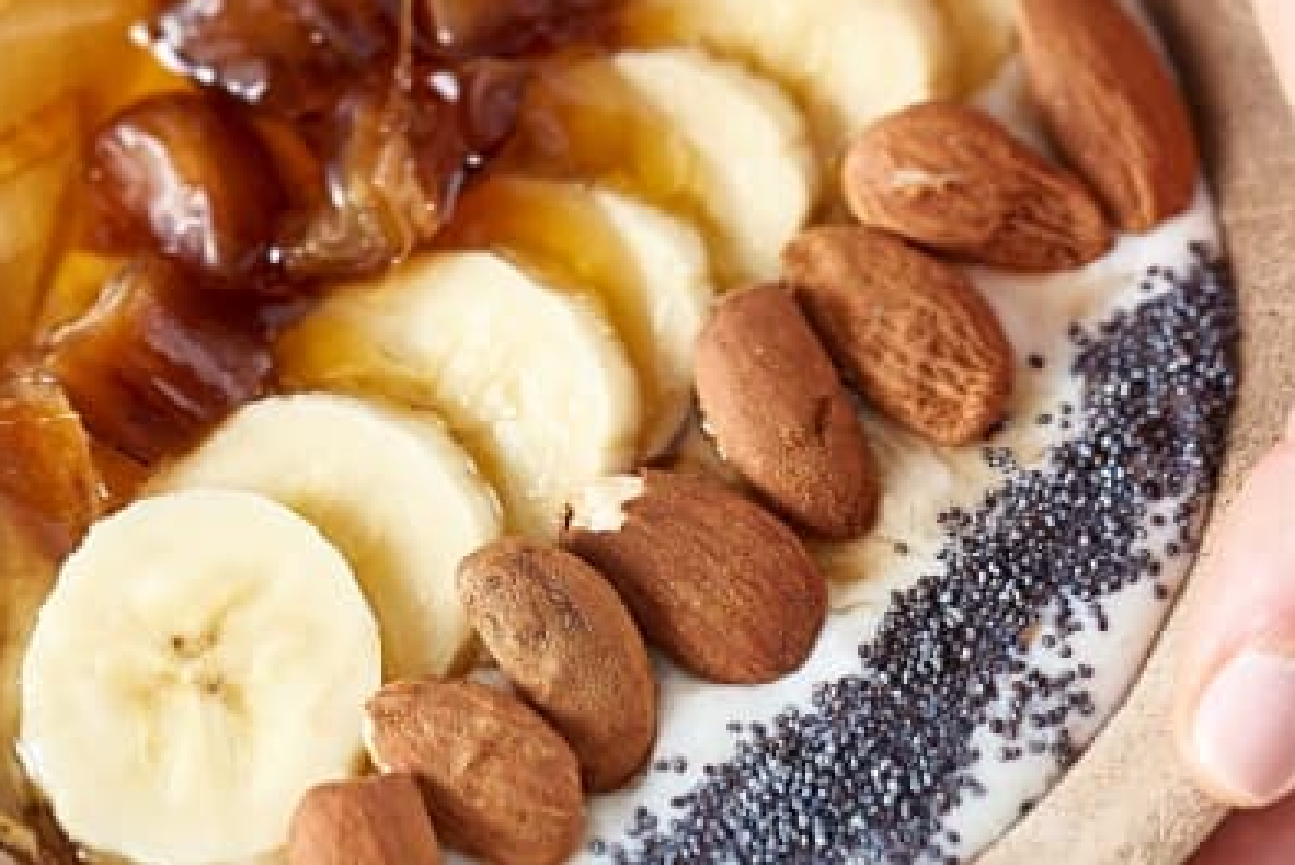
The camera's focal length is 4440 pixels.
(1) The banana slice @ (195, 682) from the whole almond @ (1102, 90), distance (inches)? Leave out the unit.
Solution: 3.5
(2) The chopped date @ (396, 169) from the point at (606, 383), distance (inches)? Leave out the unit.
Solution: 1.1
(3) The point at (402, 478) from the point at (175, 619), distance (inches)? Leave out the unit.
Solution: 0.8
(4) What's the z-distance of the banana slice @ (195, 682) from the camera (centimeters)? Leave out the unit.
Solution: 34.0
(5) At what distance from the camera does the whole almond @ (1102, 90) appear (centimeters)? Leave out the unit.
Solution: 36.3
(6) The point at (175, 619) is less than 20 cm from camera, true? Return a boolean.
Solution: False
